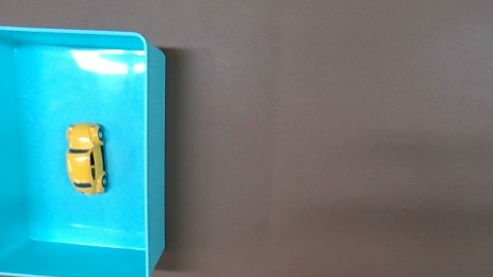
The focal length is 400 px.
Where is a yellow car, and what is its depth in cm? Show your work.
Pixel: (86, 160)
Edges: (82, 122), (89, 193)
Apparent size = sqrt((89 - 82)^2 + (193 - 122)^2) = 71 px
Actual size: about 10.2 cm
Distance = focal length * actual size / apparent size = 400 * 10.2 / 71 = 57.5 cm
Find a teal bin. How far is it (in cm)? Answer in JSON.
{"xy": [28, 82], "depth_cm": 57.8}
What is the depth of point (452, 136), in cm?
55.1
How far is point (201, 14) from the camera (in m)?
0.536
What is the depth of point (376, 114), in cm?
55.1
